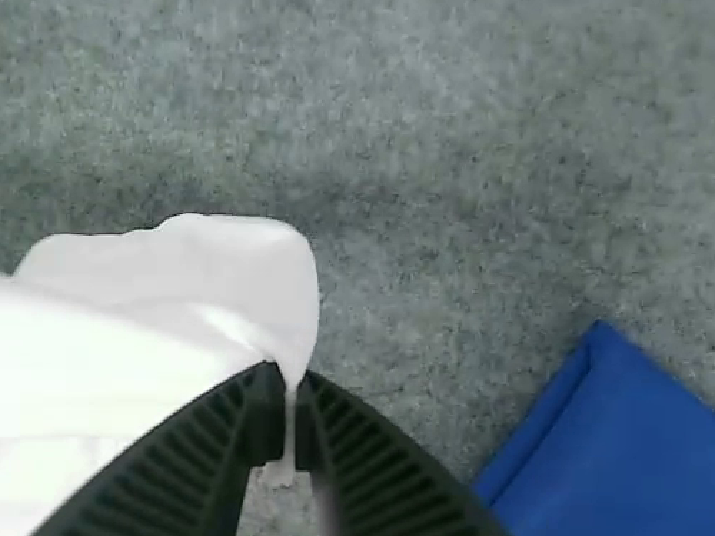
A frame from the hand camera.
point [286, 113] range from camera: 0.280m
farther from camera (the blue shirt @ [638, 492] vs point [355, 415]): the blue shirt @ [638, 492]
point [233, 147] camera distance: 0.276m
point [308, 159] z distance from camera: 0.280m
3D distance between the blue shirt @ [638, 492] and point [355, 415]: 0.198m
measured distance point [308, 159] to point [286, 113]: 0.022m
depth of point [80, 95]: 0.269m
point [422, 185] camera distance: 0.287m
